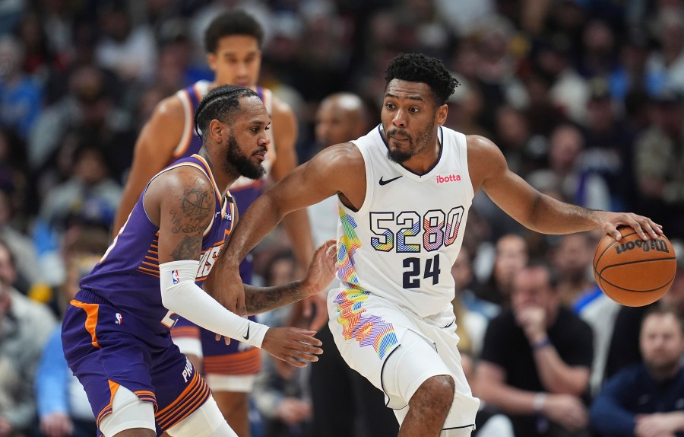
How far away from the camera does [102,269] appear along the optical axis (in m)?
10.8

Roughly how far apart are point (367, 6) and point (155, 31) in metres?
3.19

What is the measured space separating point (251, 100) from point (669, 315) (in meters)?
5.93

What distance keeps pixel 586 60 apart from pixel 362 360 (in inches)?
680

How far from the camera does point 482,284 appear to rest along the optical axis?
811 inches

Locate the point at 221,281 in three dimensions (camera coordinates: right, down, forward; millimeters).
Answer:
(-647, 337, 10914)

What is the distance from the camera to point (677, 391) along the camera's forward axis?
15734mm

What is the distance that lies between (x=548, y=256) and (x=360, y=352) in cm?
1025

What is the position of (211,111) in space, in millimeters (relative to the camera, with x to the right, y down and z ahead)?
(-704, -577, 10984)

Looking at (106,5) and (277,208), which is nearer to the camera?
(277,208)

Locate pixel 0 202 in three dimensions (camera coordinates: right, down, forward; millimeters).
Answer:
(-3621, -165, 21547)

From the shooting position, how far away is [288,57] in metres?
27.9

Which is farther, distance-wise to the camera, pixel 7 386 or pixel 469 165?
pixel 7 386

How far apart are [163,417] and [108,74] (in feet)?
53.9

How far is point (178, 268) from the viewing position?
10.2 meters

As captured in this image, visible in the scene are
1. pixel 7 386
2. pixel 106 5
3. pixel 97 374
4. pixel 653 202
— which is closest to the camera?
pixel 97 374

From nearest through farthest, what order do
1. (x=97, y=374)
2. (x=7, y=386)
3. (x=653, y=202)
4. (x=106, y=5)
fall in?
(x=97, y=374) → (x=7, y=386) → (x=653, y=202) → (x=106, y=5)

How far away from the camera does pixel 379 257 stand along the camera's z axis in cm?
1125

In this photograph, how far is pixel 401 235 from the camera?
11.2m

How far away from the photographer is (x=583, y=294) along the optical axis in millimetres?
19719

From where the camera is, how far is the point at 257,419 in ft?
57.1

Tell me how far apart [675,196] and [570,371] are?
7.01 m

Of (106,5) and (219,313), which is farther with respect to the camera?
(106,5)
